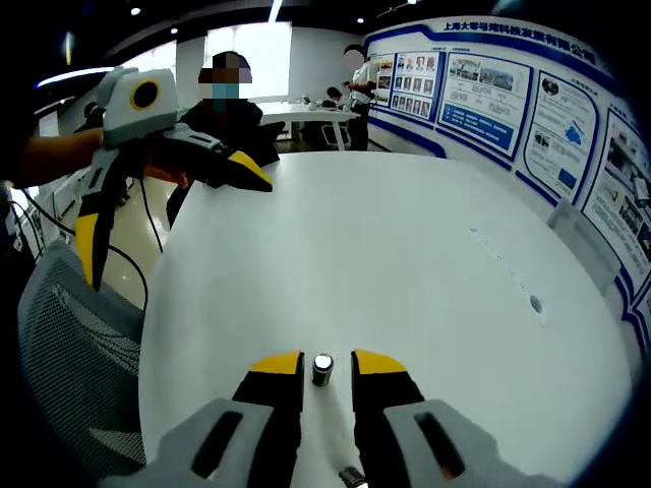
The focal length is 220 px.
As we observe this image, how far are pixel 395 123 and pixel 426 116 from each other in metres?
0.77

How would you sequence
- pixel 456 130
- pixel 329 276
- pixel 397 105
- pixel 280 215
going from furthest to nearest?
pixel 397 105 > pixel 456 130 > pixel 280 215 > pixel 329 276

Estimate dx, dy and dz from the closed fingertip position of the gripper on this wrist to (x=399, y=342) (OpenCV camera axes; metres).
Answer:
(0.072, 0.037, 0.084)

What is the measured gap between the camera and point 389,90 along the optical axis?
278.9 cm

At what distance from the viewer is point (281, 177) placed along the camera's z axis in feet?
1.60

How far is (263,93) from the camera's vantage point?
126.51 inches

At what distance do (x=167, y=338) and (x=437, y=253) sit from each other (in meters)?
0.40

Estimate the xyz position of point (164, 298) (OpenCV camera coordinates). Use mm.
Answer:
(-218, 62, 217)

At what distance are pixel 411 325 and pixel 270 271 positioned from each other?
7.37 inches

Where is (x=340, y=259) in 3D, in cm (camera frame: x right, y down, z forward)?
(1.5, 1.1, 29.5)

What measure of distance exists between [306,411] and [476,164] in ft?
8.36

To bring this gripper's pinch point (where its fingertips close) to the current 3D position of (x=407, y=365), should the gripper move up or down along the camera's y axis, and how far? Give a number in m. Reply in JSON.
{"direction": "down", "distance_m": 0.056}

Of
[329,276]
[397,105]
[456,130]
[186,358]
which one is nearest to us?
[186,358]

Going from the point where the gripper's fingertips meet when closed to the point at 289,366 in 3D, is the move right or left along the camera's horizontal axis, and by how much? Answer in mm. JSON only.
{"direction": "left", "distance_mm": 23}

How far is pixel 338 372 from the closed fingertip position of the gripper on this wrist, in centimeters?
7.9

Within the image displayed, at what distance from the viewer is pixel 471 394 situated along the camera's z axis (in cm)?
15.5

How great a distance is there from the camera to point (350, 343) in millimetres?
207

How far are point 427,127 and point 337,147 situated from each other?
4.372ft

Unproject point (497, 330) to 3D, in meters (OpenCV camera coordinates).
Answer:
(0.233, 0.110, 0.213)

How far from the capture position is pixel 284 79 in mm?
3135

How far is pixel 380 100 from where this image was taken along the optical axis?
307.7 centimetres

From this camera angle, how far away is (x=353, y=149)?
2306 mm

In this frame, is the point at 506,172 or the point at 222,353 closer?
the point at 222,353

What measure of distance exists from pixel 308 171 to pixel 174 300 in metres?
0.43

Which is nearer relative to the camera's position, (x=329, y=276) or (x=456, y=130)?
(x=329, y=276)

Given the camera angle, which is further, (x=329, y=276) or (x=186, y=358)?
(x=329, y=276)

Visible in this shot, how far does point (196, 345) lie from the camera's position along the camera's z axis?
0.601 ft
